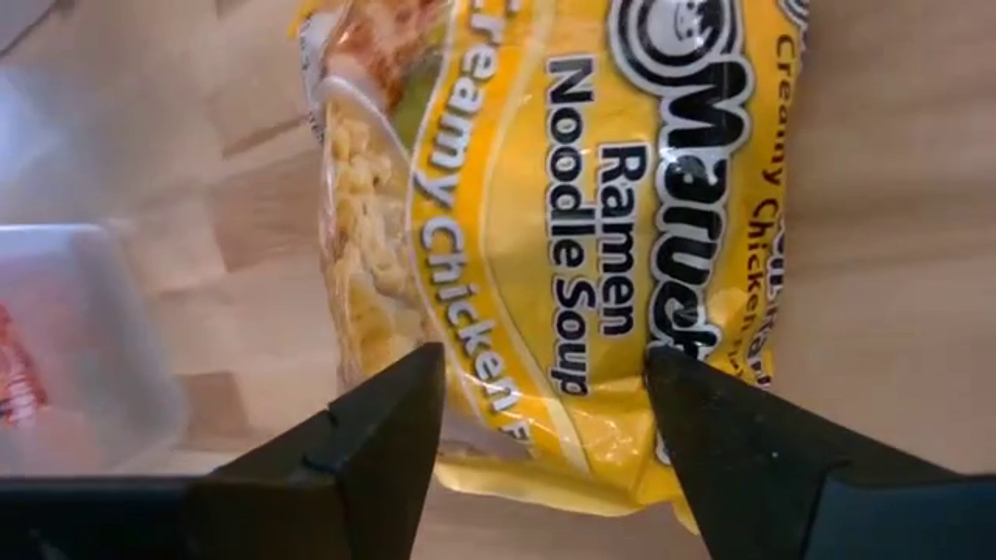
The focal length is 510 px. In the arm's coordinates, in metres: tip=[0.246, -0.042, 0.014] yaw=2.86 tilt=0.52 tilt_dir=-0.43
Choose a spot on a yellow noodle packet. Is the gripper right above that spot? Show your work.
Yellow noodle packet: pixel (561, 220)
Going straight down, the gripper lands at: (556, 365)
Offset right in the picture ≈ 0.003 m
Offset up in the picture ≈ 0.033 m
Picture right, in the arm's axes = (cos(yaw), sin(yaw)) = (cos(2.86), sin(2.86)) = (-0.961, 0.278)
Picture up, in the arm's axes = (-sin(yaw), cos(yaw)) = (-0.278, -0.961)
Move = offset right × picture right + offset up × picture up = 0.003 × (-0.961, 0.278) + 0.033 × (-0.278, -0.961) = (-0.012, -0.031) m
Goal = tip + move = (0.246, -0.042) + (-0.012, -0.031) = (0.234, -0.073) m
Length of the move = √((-0.012)² + (-0.031)²) = 0.033 m
Lined up (within 0.02 m)? 0.033 ≥ 0.02, so no
